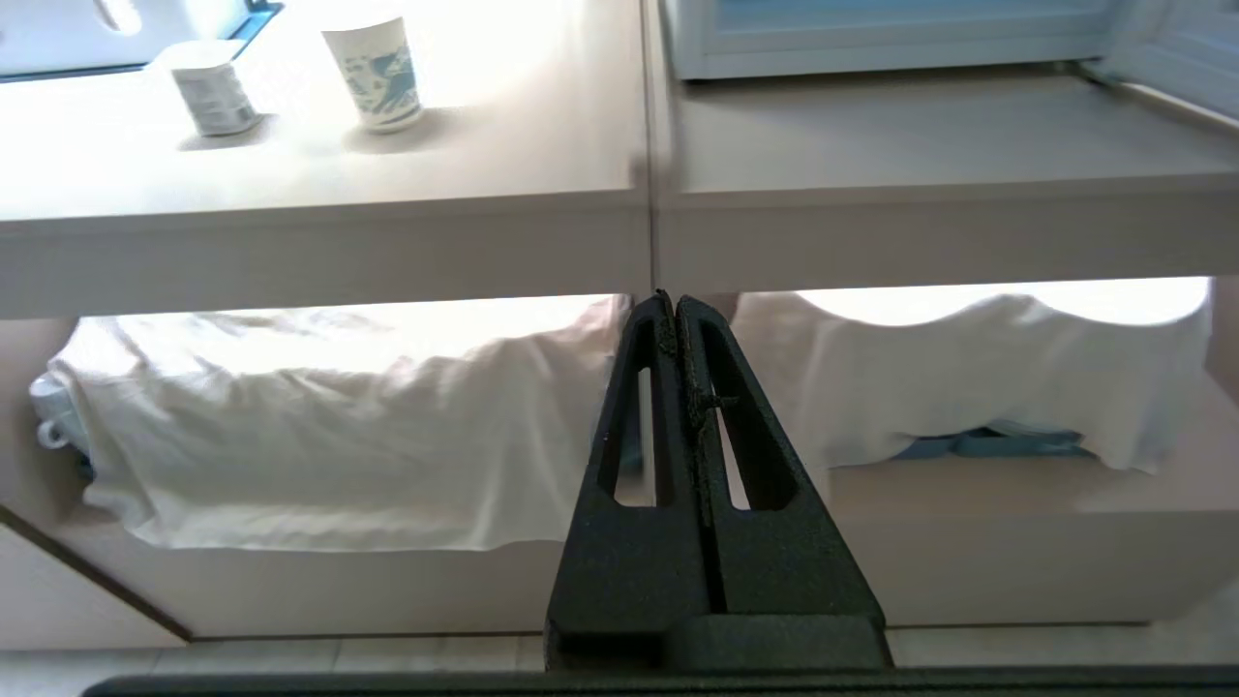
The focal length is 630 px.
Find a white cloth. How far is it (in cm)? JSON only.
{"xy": [372, 427], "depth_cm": 79.4}
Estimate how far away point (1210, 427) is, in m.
0.875
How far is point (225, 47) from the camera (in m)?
0.522
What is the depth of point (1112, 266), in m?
0.491
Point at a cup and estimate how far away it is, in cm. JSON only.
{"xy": [368, 46], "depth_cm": 47.8}
